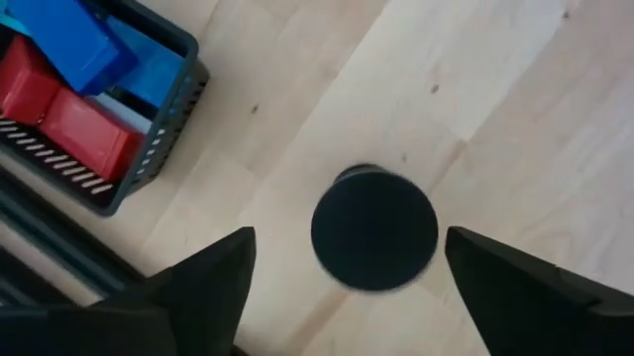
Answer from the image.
The blue block @ (x=86, y=52) sideways from the fingers: how far (inches)? Tell me briefly. -> 5.5 inches to the left or so.
how far is the blue block @ (x=86, y=52) in front of gripper along the direction its pointing
In inches, please. Tell me briefly. -> Looks like 3.6 inches.
